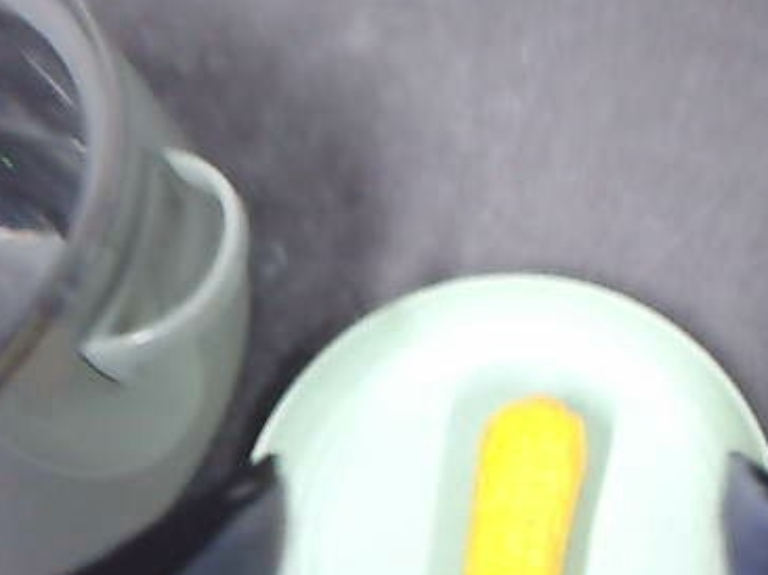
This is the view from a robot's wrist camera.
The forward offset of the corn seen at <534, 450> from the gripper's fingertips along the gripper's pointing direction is 17.8 cm.
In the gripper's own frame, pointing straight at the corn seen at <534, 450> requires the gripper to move down.
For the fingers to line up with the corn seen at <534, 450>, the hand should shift 1.1 cm to the right.
